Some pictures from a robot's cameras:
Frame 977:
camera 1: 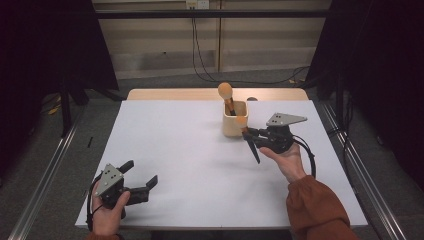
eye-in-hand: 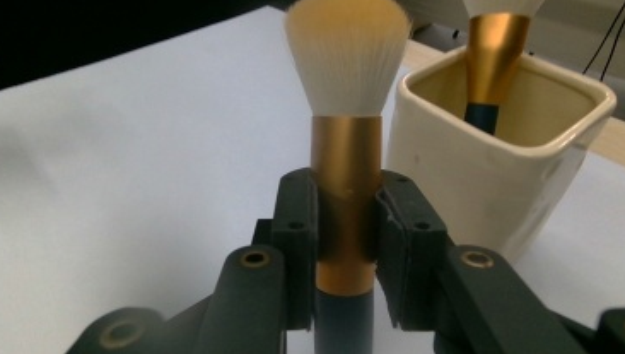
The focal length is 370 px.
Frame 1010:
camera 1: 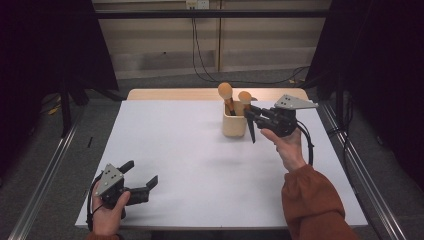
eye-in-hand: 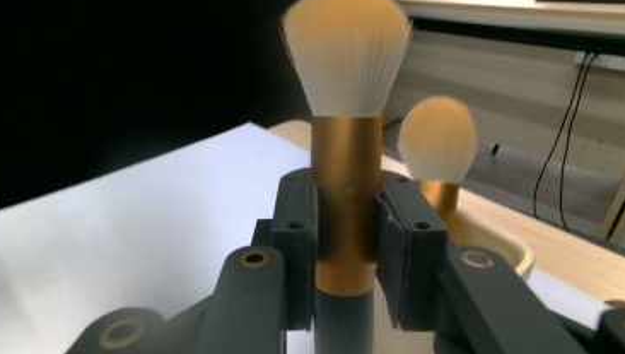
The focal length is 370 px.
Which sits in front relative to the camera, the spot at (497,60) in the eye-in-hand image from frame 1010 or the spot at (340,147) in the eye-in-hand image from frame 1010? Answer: the spot at (340,147) in the eye-in-hand image from frame 1010
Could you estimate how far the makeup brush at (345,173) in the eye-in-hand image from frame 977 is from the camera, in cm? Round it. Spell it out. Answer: eight centimetres
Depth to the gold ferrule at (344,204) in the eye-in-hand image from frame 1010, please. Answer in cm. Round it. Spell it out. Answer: nine centimetres
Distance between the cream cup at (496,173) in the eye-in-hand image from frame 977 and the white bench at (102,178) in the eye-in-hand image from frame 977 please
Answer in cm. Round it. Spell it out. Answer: twenty-nine centimetres
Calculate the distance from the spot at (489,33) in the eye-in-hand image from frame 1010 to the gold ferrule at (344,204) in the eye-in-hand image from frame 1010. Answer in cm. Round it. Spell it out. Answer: one hundred six centimetres
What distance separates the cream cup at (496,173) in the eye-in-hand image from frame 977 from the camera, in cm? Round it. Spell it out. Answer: sixteen centimetres
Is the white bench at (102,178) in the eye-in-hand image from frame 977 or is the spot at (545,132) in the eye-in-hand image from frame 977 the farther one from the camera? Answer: the white bench at (102,178) in the eye-in-hand image from frame 977
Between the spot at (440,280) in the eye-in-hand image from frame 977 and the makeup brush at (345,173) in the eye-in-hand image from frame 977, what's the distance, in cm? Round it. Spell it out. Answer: three centimetres
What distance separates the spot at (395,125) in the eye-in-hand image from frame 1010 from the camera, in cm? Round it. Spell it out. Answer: one hundred seventy-nine centimetres
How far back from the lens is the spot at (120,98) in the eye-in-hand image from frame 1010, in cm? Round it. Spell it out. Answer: one hundred three centimetres
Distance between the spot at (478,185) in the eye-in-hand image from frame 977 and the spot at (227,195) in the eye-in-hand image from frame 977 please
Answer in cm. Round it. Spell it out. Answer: eighteen centimetres
